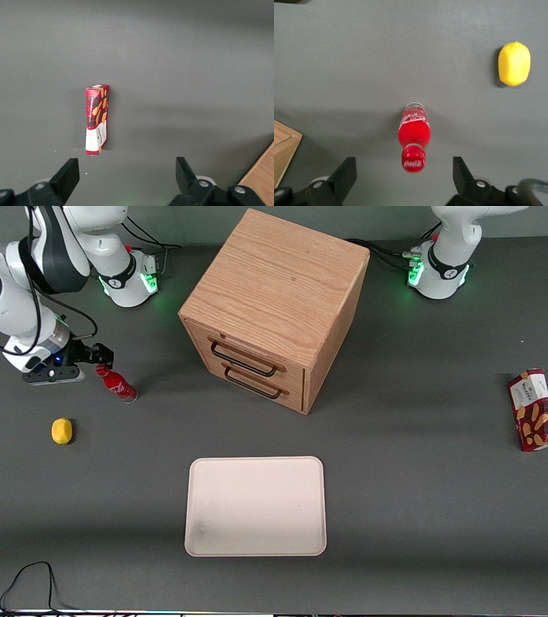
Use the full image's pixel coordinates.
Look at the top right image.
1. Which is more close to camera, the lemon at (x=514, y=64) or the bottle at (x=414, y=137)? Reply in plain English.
Weighing the lemon at (x=514, y=64) against the bottle at (x=414, y=137) for camera distance, the nearer is the bottle.
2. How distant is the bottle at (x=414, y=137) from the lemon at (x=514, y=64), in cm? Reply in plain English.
The distance separating the lemon at (x=514, y=64) and the bottle at (x=414, y=137) is roughly 22.7 centimeters.
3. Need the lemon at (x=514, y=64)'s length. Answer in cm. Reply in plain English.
Based on the photo, the length of the lemon at (x=514, y=64) is estimated at 8.1 centimeters.
